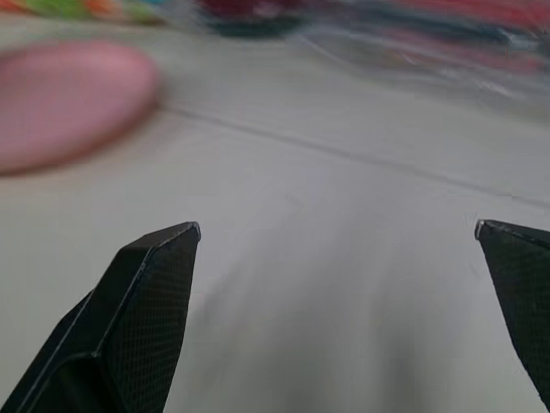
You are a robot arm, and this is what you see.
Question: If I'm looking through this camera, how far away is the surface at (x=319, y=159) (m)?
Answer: It's roughly 0.279 meters from the lens.

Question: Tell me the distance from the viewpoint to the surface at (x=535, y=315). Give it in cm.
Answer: Looks like 7.8 centimeters.

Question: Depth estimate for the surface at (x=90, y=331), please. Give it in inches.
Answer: It's roughly 2.4 inches from the lens.

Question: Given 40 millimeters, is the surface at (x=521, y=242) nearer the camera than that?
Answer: nope

